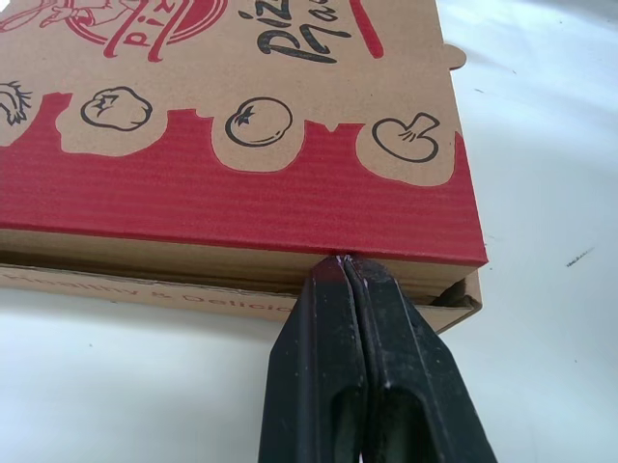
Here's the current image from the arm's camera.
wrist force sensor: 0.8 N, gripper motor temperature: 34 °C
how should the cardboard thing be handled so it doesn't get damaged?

gently, without crushing the cardboard

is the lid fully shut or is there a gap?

it's not fully shut, there's a gap along the front edge.

What distance separates the box at x=241, y=192 from pixel x=334, y=204? Report lengths in millimeters. Tell me briefly.

Estimated: 25 mm.

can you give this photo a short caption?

a dark gripper reaches the front edge of a red and brown pizza box on a white surface.

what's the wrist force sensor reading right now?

the wrist force sensor reads 0.8 N.

